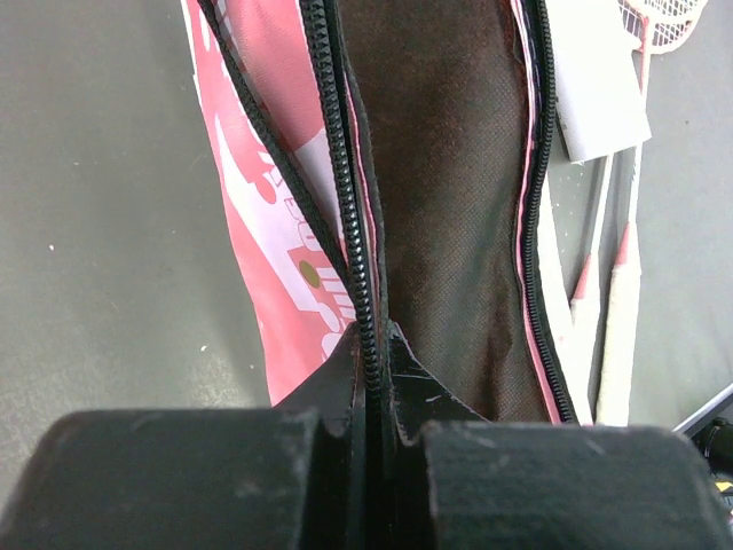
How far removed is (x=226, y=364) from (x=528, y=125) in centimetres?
23.8

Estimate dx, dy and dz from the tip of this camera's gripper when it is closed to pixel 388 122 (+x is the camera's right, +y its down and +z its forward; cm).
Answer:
(0.5, -7.9, 2.5)

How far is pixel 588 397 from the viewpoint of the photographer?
430 mm

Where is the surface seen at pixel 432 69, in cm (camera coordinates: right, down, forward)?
(2.3, -7.8, 16.8)

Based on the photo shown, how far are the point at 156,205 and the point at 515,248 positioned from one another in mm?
223

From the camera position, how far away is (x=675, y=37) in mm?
467

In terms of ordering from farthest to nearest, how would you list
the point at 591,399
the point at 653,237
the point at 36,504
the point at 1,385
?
the point at 653,237, the point at 591,399, the point at 1,385, the point at 36,504

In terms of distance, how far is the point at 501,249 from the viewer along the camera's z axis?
0.18 meters

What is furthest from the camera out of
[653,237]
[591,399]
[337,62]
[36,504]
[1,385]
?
[653,237]

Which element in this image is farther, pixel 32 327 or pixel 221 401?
pixel 221 401

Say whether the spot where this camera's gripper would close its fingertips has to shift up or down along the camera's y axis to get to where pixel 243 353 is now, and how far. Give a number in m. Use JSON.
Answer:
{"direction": "down", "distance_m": 0.034}

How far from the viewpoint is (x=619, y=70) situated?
0.35 metres

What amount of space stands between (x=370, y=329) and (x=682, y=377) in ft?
1.73

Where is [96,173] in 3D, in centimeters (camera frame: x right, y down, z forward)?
(-16.8, -6.2, 26.9)

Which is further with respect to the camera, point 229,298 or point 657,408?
point 657,408

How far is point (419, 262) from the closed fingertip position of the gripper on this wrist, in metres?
0.04

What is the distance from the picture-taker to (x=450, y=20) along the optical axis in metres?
0.16

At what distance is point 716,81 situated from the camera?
19.97 inches

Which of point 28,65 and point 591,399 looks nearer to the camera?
point 28,65

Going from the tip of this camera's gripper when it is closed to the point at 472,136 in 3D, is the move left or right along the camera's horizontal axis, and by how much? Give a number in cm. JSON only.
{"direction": "right", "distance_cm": 3.7}

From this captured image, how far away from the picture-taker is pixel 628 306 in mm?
425

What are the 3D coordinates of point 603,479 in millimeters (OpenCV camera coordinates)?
(16, 14, 31)

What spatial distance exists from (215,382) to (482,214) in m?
0.21

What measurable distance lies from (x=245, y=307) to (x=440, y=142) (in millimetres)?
190

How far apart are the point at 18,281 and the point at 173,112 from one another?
135 mm

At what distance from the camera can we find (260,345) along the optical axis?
0.31 m

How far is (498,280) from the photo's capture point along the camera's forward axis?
0.18m
